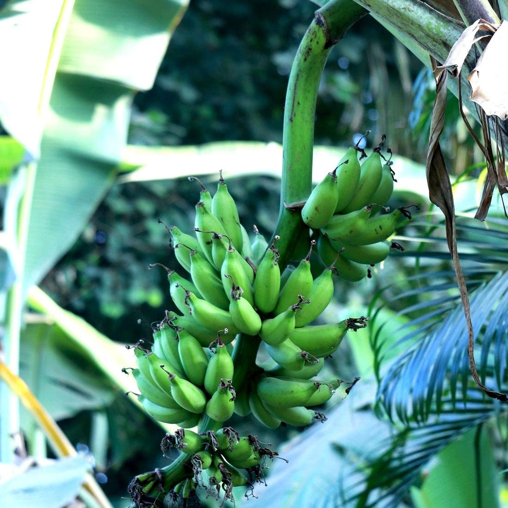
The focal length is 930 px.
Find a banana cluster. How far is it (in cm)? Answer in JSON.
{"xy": [354, 213], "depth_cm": 129.9}
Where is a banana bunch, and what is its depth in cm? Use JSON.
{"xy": [229, 312], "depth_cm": 125.3}
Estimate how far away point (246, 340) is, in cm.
127.9
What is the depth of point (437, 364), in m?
1.580
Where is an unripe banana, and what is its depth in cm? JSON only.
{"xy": [324, 336], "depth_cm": 126.3}
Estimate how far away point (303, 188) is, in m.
1.278
